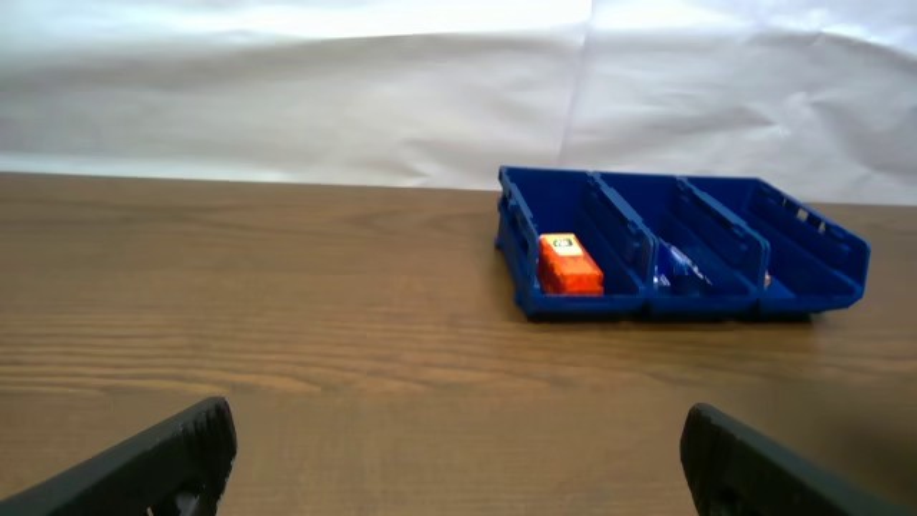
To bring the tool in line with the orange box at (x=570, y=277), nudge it right.
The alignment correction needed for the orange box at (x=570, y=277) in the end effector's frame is 3.3in to the right and 4.4in down.
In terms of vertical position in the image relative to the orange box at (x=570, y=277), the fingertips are further down.
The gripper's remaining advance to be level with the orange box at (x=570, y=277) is 10.8in.
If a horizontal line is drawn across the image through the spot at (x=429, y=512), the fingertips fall above it.
